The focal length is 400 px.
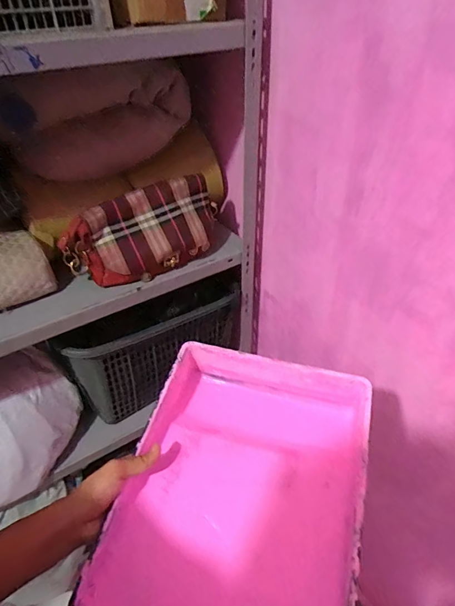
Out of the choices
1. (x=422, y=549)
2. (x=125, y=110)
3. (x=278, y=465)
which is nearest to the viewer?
(x=278, y=465)

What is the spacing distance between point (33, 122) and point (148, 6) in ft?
1.08

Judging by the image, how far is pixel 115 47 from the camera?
0.59 metres

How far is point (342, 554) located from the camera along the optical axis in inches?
17.86

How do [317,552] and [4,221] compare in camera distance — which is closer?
[317,552]

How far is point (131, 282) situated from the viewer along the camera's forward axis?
86.8 centimetres

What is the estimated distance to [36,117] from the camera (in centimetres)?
79.7

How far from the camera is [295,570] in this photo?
450 mm

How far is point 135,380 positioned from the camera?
1.07 meters

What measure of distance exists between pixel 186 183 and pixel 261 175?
0.17 meters

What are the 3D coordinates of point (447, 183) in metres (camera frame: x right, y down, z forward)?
(0.313, -0.171, 0.569)

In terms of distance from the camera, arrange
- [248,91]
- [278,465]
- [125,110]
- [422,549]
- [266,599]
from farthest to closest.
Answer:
[422,549] > [125,110] > [248,91] > [278,465] > [266,599]

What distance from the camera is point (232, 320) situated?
1.11 metres

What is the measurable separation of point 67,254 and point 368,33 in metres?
0.66

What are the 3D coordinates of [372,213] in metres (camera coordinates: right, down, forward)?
(0.254, -0.157, 0.698)

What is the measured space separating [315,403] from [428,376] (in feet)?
0.92

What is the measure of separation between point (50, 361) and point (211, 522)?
66.7 centimetres

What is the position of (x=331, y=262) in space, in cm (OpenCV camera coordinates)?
(21.9, -8.5, 84.4)

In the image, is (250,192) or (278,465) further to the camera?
(250,192)

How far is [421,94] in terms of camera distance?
1.803 feet

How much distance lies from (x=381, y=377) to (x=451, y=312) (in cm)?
27.3

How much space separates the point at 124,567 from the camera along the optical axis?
456mm

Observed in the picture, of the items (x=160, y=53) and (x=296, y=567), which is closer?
(x=296, y=567)
